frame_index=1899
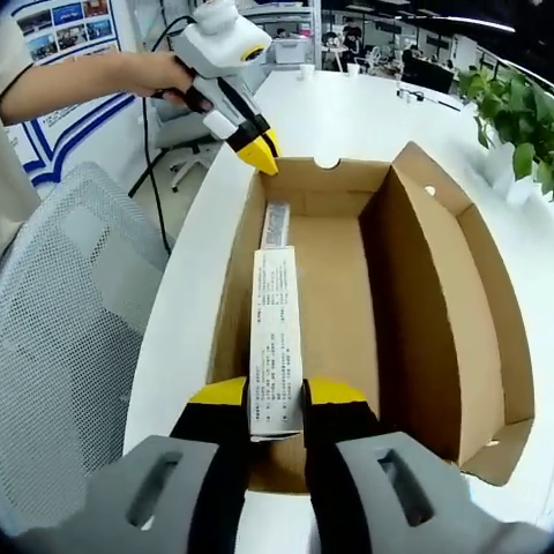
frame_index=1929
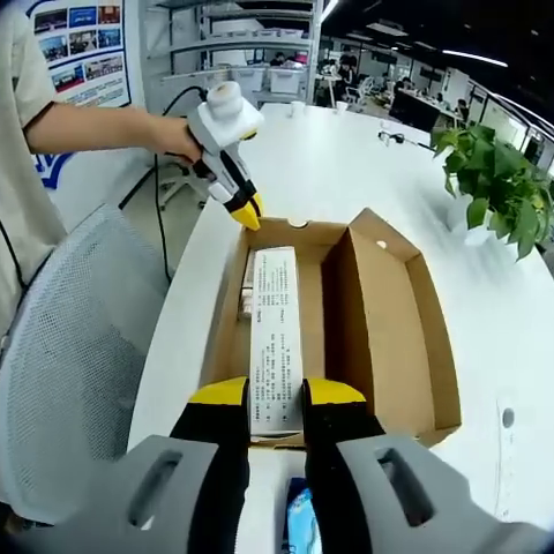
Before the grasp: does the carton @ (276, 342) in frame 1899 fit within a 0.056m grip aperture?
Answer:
yep
